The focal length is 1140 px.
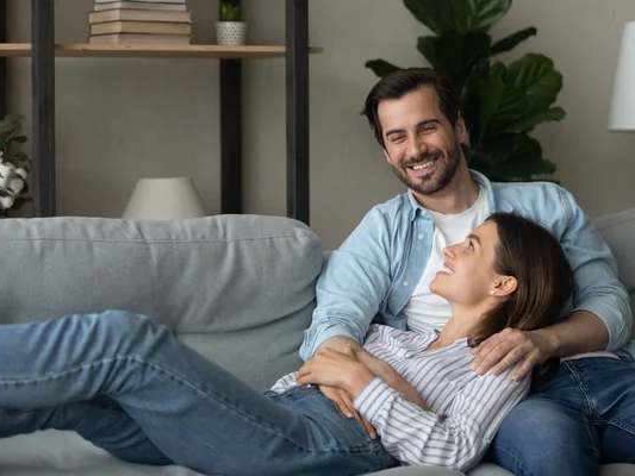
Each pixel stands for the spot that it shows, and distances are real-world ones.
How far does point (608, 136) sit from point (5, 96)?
2157 mm

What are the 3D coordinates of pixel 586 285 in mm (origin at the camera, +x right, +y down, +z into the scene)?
(529, 92, 2230)

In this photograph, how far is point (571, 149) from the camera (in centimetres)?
417

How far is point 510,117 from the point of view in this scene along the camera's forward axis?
12.1 ft

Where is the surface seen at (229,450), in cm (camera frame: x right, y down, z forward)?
(-14, 33, 176)

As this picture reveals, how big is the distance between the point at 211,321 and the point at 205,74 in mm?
1774

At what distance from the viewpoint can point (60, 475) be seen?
1746 millimetres

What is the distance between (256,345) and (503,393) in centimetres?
52

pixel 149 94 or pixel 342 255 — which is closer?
pixel 342 255

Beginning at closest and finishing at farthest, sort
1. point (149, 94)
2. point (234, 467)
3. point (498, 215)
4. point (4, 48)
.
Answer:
1. point (234, 467)
2. point (498, 215)
3. point (4, 48)
4. point (149, 94)

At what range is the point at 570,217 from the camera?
7.52 ft

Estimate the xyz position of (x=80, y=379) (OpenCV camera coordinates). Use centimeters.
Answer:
(-34, 20, 164)

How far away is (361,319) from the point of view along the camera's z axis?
85.3 inches

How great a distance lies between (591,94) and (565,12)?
315mm

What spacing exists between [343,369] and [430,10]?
206cm

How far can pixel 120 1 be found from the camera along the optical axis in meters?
3.21

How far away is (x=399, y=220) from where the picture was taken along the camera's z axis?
2.31 m

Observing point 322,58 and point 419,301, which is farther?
point 322,58

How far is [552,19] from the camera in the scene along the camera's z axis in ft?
13.4

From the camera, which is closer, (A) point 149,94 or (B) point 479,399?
(B) point 479,399

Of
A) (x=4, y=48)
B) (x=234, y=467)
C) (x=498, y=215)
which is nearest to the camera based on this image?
(x=234, y=467)

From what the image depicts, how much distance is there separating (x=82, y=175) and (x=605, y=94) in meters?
1.91

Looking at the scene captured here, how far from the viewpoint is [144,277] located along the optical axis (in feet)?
6.86
